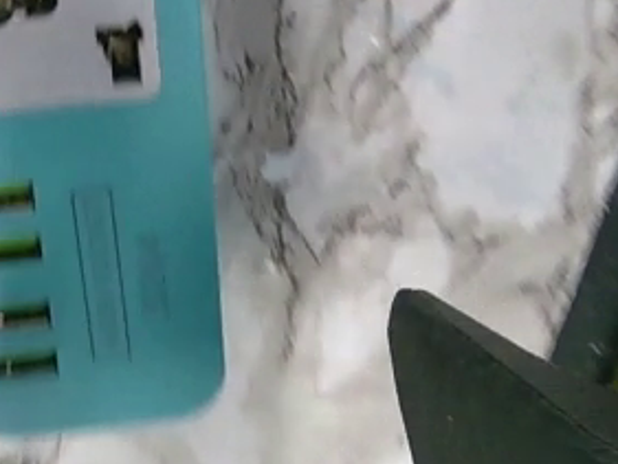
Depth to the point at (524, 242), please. 199 mm.
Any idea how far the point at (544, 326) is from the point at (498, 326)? About 11 mm, straight-line.
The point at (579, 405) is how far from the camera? 98 mm.
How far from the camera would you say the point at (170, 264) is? 148 mm or so.
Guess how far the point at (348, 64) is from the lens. I'd estimate 175 mm.
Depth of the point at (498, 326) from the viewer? The camera is 205 mm from the point at (498, 326).
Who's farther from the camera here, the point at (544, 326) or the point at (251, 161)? Looks like the point at (544, 326).
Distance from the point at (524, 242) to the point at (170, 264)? approx 87 mm
